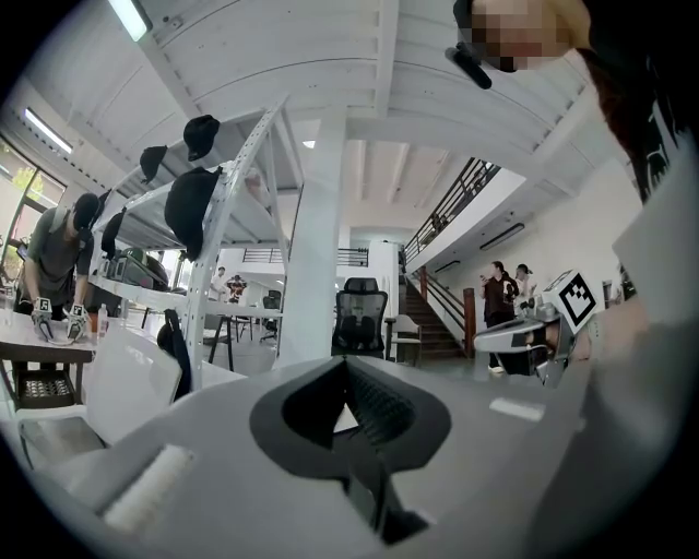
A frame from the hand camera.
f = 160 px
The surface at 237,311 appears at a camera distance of 49.5 cm.
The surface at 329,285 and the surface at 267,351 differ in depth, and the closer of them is the surface at 329,285.
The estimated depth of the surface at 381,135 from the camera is 122.1 cm.
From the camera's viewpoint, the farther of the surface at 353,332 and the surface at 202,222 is the surface at 353,332.
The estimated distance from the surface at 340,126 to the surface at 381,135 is 43.8 cm.
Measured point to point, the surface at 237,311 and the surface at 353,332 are 114.2 cm apart.
